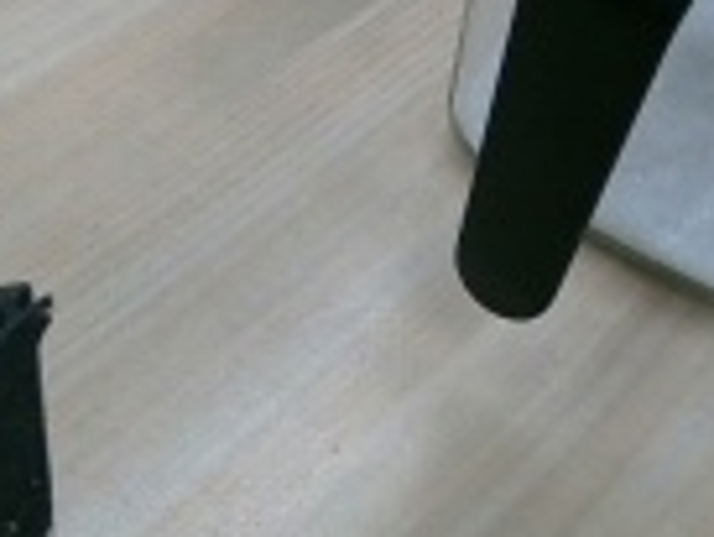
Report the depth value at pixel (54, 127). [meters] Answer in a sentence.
The estimated depth of pixel (54, 127) from the camera is 0.20 metres.

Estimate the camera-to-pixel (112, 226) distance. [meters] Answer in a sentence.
The distance between the lens and pixel (112, 226) is 0.18 metres.

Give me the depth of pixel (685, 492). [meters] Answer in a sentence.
In this image, the depth of pixel (685, 492) is roughly 0.16 metres.

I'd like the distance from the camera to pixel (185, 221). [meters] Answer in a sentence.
The camera sees pixel (185, 221) at a depth of 0.19 metres.

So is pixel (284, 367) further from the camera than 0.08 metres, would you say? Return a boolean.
true

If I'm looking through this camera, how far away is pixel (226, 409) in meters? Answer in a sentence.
The distance between the lens and pixel (226, 409) is 0.16 metres.

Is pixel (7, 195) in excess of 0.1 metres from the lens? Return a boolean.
true

